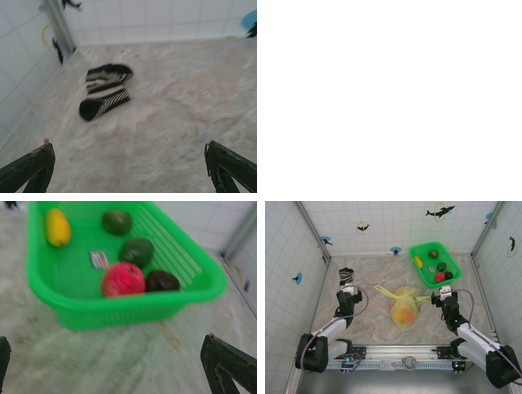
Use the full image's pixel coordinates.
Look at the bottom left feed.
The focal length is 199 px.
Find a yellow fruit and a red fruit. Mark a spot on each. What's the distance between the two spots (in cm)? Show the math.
Yellow fruit: pixel (58, 227), depth ~ 38.2 cm
Red fruit: pixel (123, 279), depth ~ 28.0 cm
Gap across the image ~ 15.0 cm
Depth gap = 38.2 - 28.0 = 10.2 cm
Distance = sqrt(gap across the image**2 + depth gap**2) = sqrt(15.0**2 + 10.2**2) = 18.1 cm
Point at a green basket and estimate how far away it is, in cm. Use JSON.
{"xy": [89, 307], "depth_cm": 19.1}
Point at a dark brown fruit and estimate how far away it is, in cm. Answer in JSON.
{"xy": [162, 281], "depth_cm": 30.4}
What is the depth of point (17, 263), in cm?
36.0
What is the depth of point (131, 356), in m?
0.263
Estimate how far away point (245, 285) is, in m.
0.501
